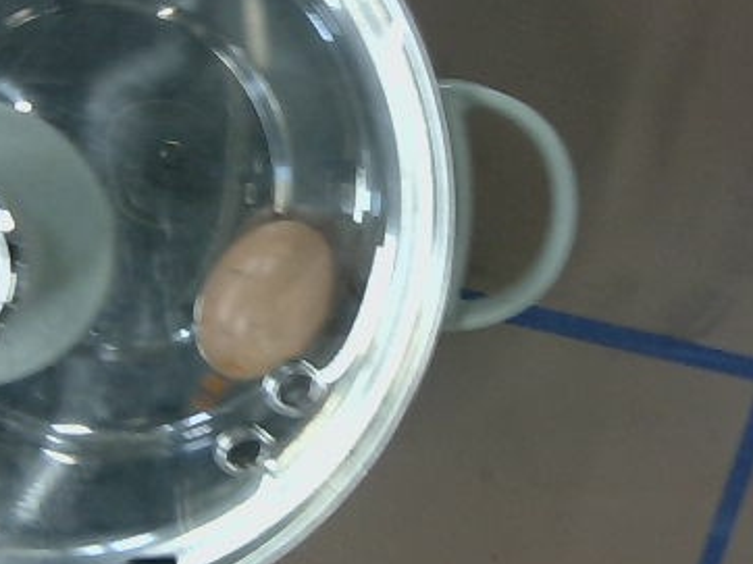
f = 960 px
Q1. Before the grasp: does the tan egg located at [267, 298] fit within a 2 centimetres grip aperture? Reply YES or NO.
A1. NO

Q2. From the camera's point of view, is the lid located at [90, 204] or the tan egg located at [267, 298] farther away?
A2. the tan egg

